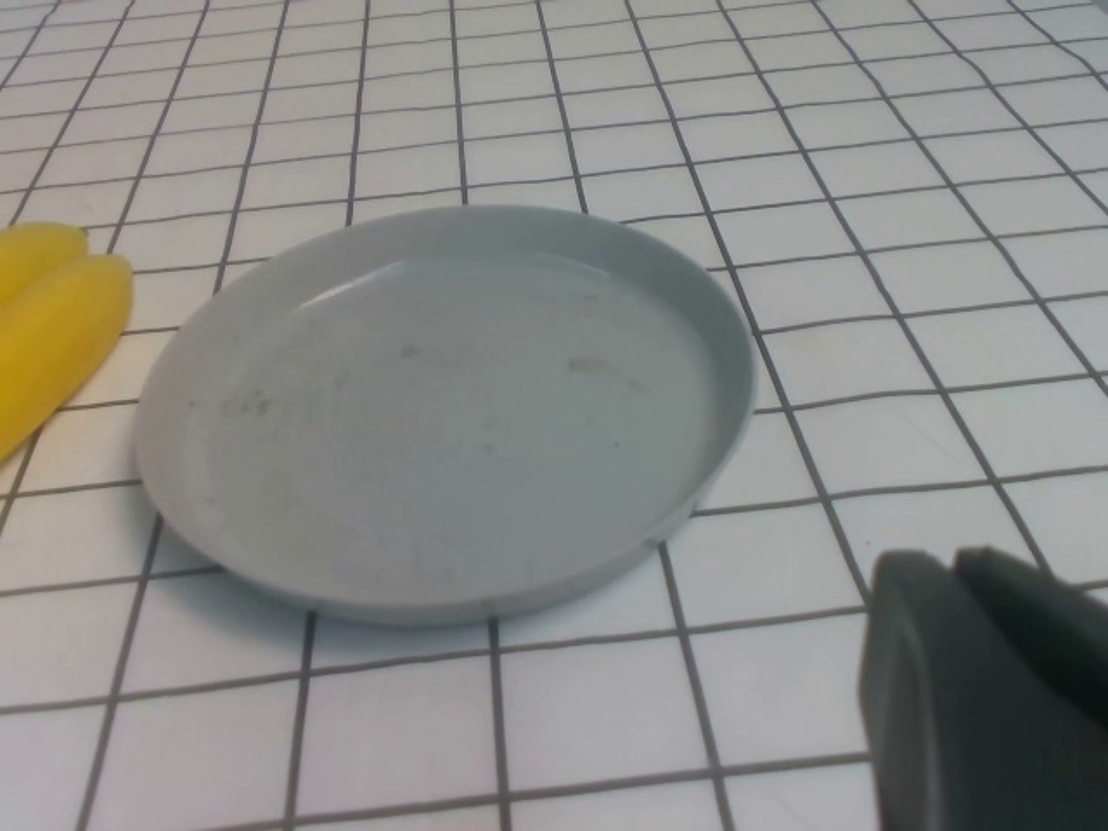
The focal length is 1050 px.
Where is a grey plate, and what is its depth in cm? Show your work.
Position in the image: (442, 407)
Opposite edges: (137, 415), (750, 415)
Size in pixels = 750 - 137 = 613 px
True size ≈ 18.5 cm
Distance = focal length · true size / size in pixels = 1050 · 18.5 / 613 = 31.7 cm
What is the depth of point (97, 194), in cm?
47.1
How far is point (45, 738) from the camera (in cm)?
26.2
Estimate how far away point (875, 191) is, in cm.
43.0
